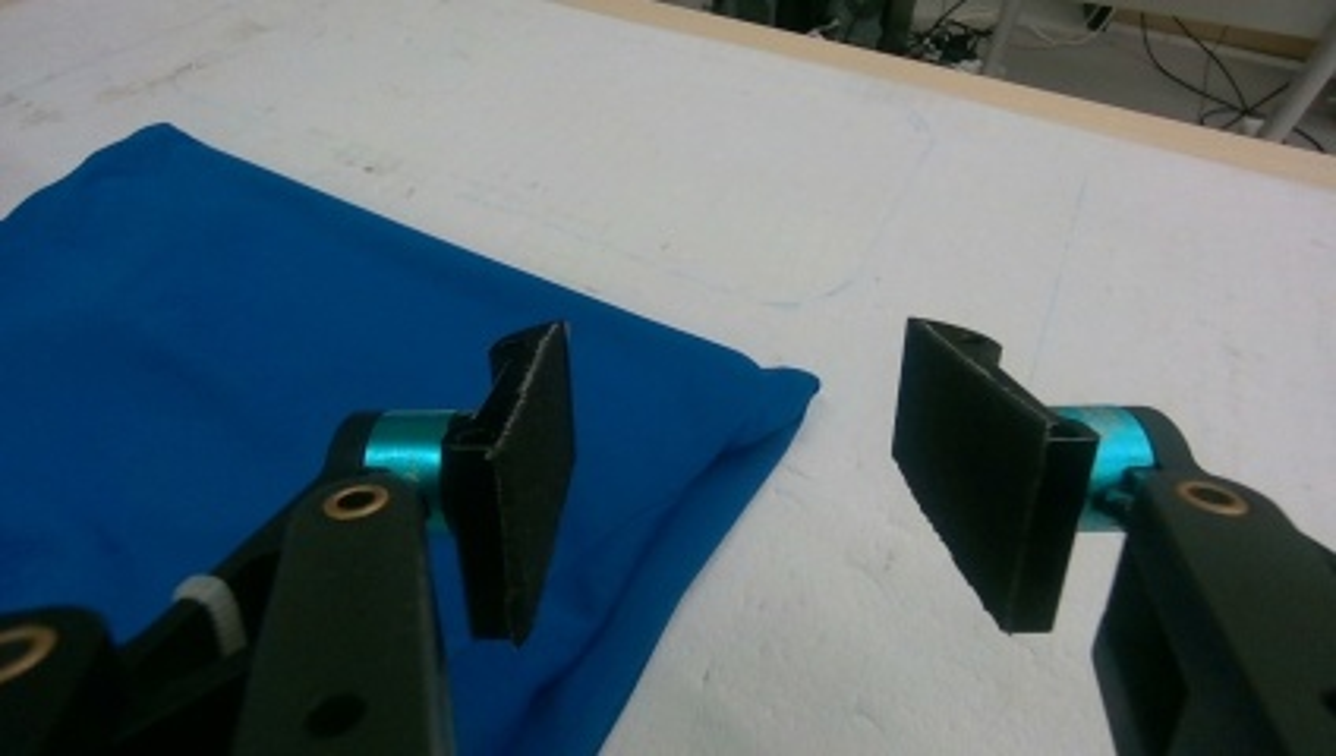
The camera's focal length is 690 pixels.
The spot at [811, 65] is zero centimetres above the work surface.
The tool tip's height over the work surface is nine centimetres.
